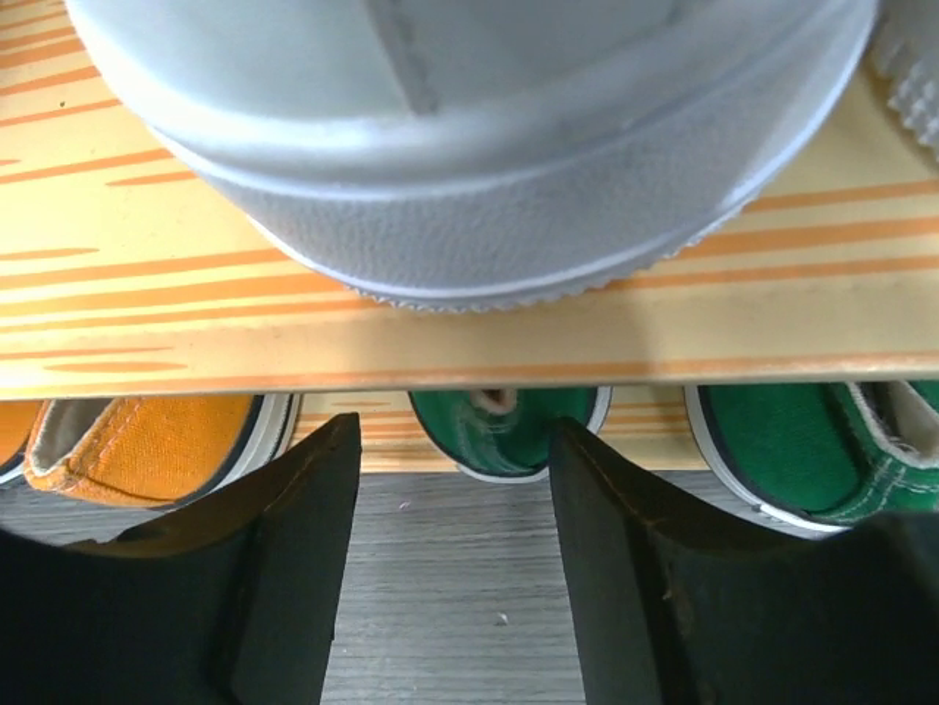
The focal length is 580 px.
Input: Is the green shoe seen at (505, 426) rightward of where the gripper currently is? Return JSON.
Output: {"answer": true}
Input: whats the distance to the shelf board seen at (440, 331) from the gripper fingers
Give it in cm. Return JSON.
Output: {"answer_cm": 8.3}
